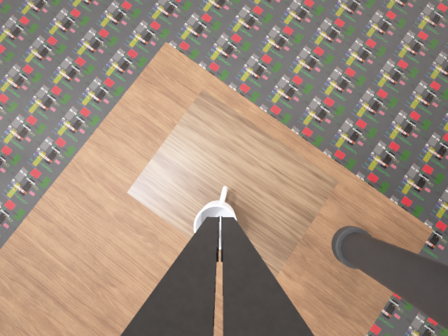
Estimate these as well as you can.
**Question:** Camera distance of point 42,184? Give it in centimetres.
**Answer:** 140.2 centimetres

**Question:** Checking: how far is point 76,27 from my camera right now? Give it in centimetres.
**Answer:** 149.8 centimetres

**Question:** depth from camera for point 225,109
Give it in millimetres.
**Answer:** 480 millimetres

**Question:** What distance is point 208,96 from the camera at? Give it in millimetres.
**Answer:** 482 millimetres

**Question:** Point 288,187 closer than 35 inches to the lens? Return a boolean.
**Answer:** True

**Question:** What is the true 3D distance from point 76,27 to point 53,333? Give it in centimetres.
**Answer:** 194.2 centimetres

